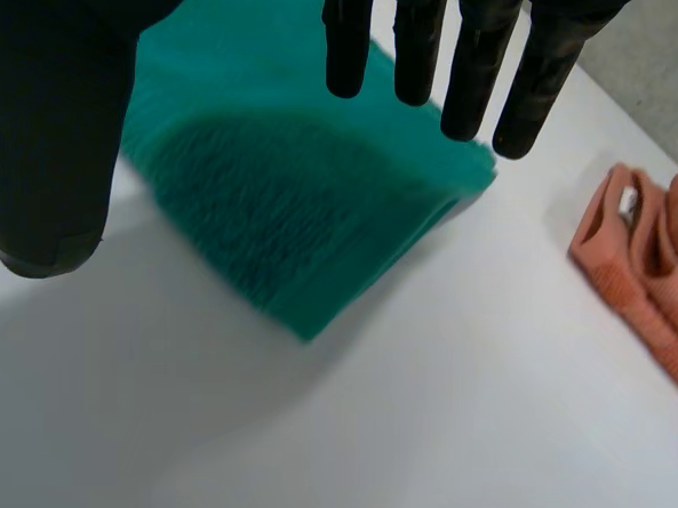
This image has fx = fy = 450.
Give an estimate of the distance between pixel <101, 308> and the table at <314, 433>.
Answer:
Approximately 0.075 metres.
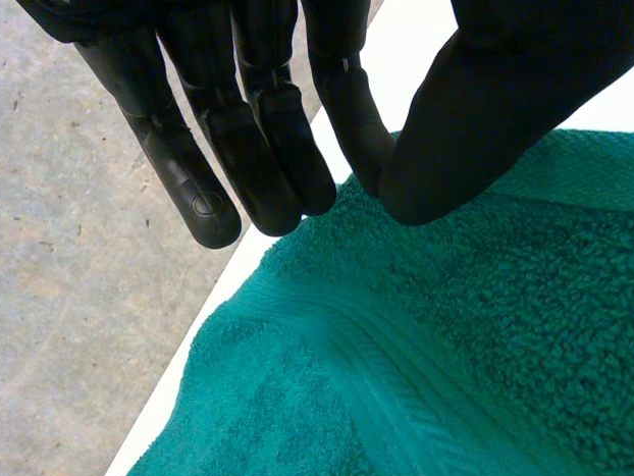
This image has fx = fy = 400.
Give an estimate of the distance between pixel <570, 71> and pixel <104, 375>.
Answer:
Approximately 0.479 metres.
